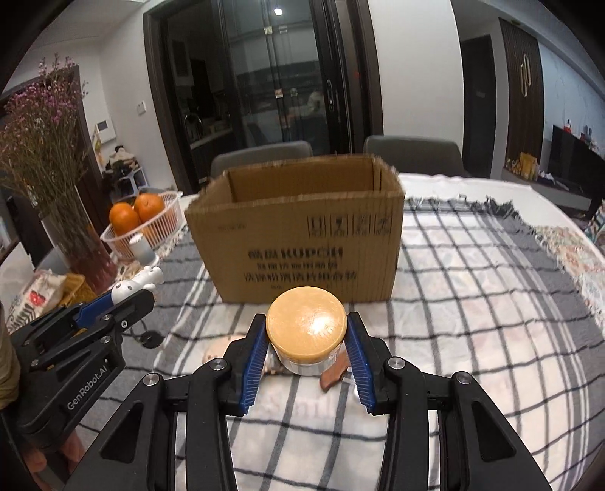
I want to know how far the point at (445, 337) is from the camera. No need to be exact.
Somewhere near 9 inches.

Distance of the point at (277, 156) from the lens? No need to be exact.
I'd say 27 inches.

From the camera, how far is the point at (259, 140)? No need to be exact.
I'd say 58 inches.

